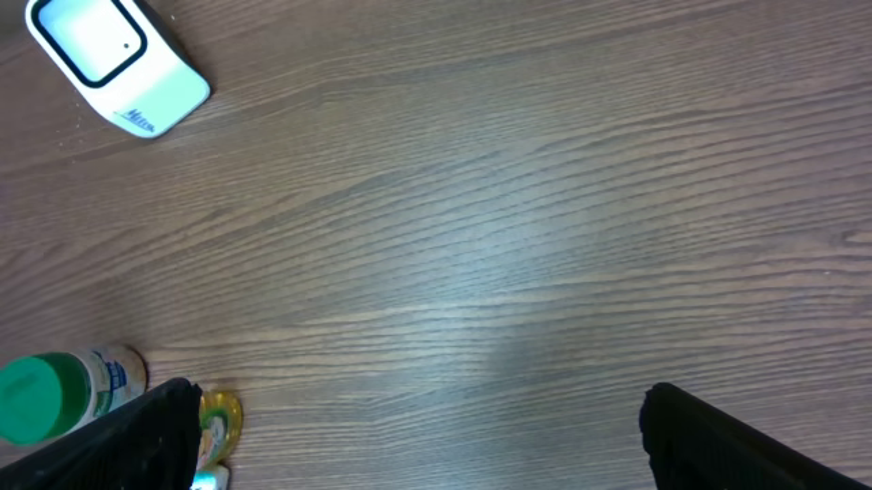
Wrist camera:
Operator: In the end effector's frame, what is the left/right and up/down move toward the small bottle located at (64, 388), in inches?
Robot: The in-plane displacement from the gripper axis to the small bottle located at (64, 388) amounts to 11.2 inches left and 6.7 inches down.
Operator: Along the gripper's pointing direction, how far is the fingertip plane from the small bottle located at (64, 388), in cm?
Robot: Looks like 18.6 centimetres.
